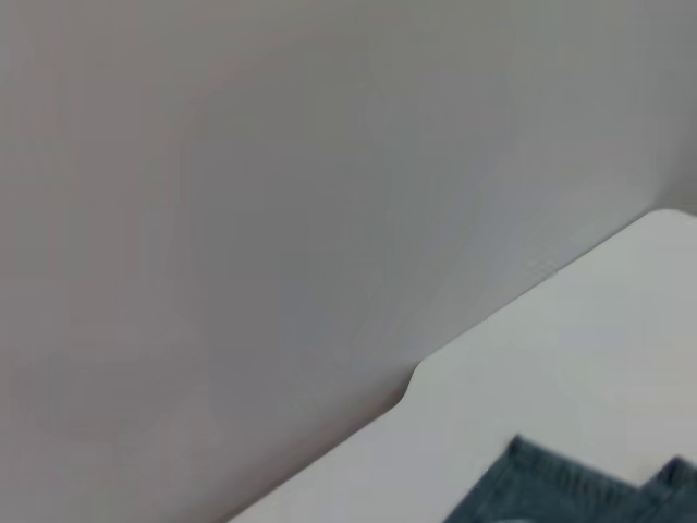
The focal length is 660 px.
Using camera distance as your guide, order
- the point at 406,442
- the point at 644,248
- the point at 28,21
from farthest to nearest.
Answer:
the point at 644,248, the point at 406,442, the point at 28,21

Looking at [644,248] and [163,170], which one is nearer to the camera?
[163,170]

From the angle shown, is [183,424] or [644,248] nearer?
[183,424]

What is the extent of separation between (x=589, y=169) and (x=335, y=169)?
307mm

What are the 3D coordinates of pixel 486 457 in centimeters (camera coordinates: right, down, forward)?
(11.2, 14.9, 51.5)

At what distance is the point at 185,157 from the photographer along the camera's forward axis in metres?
0.363

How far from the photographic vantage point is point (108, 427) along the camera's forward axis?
42.1cm

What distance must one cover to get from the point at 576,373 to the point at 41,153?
45.6 cm

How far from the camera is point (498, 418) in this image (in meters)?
0.545

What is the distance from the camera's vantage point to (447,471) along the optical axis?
0.506 metres

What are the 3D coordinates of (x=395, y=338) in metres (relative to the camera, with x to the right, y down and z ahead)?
(0.047, 0.063, 0.565)

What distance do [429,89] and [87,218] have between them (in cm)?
23.9

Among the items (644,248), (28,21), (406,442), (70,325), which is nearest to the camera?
(28,21)

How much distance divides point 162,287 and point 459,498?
0.864 ft

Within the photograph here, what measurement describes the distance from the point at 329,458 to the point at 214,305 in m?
0.182

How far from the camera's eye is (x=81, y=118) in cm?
31.9

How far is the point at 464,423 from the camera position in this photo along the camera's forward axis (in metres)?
0.544

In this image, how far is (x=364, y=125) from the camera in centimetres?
43.0

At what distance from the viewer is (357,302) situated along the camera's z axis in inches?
20.16

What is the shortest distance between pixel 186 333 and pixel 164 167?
0.116m

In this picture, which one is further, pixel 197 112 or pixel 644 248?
pixel 644 248

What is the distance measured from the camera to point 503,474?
0.491m

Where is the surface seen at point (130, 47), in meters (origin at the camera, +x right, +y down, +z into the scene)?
(-0.100, -0.103, 0.318)
